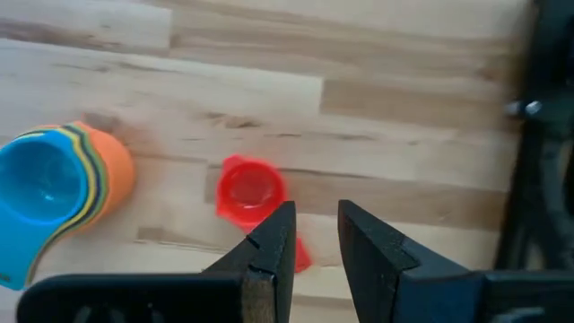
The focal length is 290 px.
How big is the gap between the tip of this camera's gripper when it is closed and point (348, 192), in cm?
18.7

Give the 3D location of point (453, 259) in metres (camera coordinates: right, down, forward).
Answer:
(0.170, 0.103, 0.305)

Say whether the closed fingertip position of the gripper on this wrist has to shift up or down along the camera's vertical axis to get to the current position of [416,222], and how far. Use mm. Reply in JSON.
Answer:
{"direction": "down", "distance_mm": 43}

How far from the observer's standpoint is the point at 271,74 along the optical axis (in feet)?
0.890

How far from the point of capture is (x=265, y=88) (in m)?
0.273

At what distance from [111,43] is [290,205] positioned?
260 millimetres

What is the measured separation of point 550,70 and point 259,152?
0.269 m

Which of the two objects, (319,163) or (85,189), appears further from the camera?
(319,163)

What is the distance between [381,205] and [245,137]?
0.498 ft

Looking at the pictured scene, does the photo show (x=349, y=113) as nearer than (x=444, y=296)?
No

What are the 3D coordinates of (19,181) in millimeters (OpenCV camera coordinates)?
(-208, 15, 219)

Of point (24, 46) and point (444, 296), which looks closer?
point (444, 296)

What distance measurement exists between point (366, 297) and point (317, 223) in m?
0.215

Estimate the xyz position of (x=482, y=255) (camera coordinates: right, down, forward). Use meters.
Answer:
(0.201, 0.099, 0.306)

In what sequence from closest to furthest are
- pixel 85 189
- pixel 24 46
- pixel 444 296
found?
pixel 444 296, pixel 85 189, pixel 24 46

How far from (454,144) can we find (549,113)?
0.079m

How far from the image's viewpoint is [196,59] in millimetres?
267

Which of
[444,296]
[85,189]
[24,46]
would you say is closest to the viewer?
[444,296]

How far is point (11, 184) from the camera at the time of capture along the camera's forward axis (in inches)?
8.48

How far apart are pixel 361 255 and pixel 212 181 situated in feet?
0.740

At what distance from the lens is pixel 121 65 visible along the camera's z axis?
0.869 feet

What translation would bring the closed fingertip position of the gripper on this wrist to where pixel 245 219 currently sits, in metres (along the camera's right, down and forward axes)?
(-0.053, 0.033, 0.153)

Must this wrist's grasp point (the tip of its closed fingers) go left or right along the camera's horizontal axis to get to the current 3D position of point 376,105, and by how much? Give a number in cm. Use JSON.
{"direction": "right", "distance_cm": 7.0}

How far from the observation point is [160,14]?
26.0 centimetres

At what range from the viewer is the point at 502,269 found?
0.983 ft

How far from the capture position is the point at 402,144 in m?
0.285

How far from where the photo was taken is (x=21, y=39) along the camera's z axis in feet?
0.849
